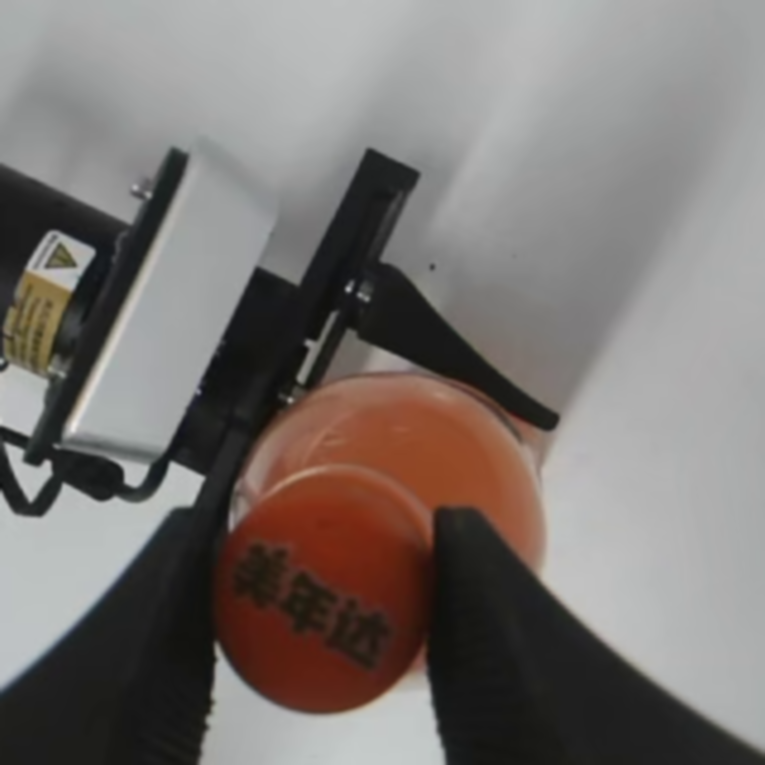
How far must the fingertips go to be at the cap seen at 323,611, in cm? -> Roughly 1.2 centimeters.
